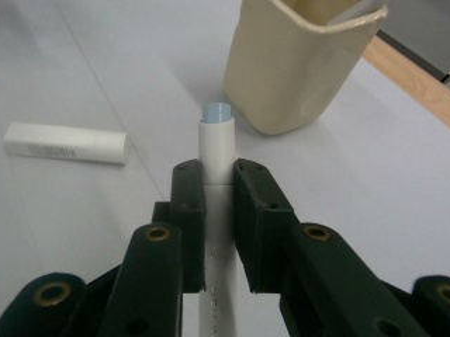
> Planning a pinch grasp on the white tube @ x=33, y=139: how wide is it?
a. 36 mm
b. 59 mm
c. 98 mm
d. 22 mm
d
> Check the length of the white tube @ x=33, y=139.
a. 55 mm
b. 89 mm
b
> Camera distance of the beige cup?
a. 116 mm
b. 198 mm
c. 68 mm
b
